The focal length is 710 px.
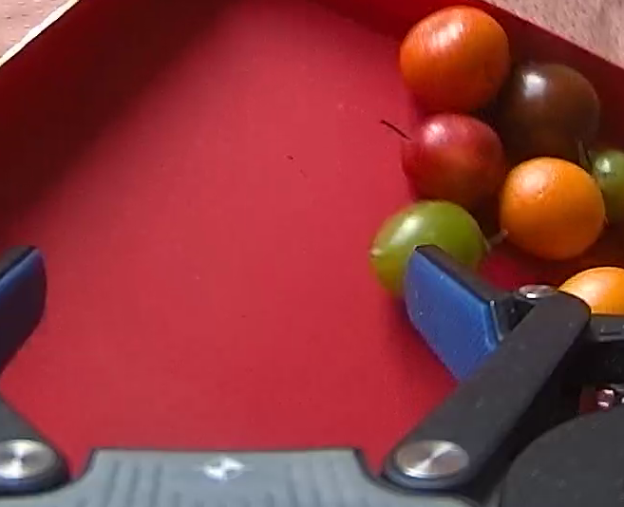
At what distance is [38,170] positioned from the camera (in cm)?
21.0

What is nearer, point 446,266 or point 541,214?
point 446,266

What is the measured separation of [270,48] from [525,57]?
9.8 centimetres

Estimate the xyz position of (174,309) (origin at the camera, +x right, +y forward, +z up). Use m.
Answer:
(-0.039, 0.201, -0.017)

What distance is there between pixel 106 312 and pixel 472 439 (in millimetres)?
145

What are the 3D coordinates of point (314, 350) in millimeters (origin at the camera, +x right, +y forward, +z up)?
(1, 204, -28)

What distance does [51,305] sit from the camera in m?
0.19

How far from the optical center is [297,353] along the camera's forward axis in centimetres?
20.2

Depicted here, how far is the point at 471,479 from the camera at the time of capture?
66 millimetres

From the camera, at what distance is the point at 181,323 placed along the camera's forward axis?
19.9 centimetres

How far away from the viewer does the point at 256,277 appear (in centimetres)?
21.1

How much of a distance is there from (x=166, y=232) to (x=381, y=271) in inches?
2.57

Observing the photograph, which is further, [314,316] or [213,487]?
[314,316]

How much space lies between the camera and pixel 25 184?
207 millimetres

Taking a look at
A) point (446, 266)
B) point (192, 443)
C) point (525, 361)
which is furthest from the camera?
point (192, 443)

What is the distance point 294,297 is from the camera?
210 millimetres

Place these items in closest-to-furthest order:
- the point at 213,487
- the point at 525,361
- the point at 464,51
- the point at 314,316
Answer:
the point at 213,487
the point at 525,361
the point at 314,316
the point at 464,51

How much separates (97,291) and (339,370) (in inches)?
2.86

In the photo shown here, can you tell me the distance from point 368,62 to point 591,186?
0.10m

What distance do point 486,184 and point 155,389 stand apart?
11.8 centimetres

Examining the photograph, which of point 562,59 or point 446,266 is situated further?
point 562,59

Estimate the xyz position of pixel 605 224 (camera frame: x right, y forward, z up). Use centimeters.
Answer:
(10.4, 23.7, 0.6)

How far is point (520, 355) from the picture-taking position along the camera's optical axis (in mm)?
88
